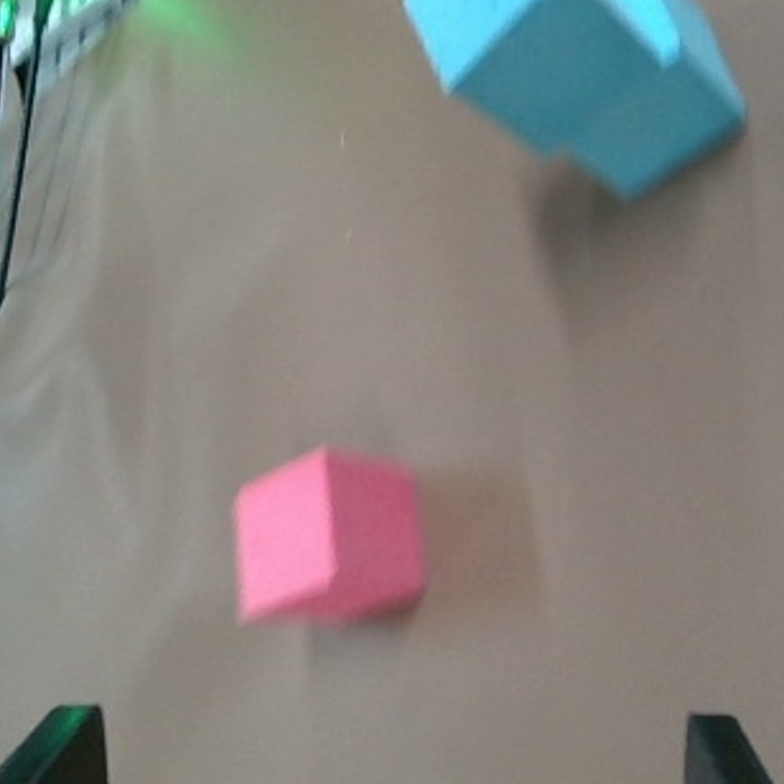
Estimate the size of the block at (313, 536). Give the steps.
Real size ≈ 8.1 cm
Opposite edges: (238, 540), (419, 531)
Apparent size = sqrt((419 - 238)^2 + (540 - 531)^2) = 181 px
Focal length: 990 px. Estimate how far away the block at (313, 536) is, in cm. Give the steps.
Depth = focal length * real size / apparent size = 990 * 8.1 / 181 = 44.3 cm
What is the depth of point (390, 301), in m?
0.511
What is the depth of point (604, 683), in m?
0.383
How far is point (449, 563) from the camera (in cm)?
44.5
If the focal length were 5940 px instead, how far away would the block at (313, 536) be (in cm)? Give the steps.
Depth = focal length * real size / apparent size = 5940 * 8.1 / 181 = 265.8 cm
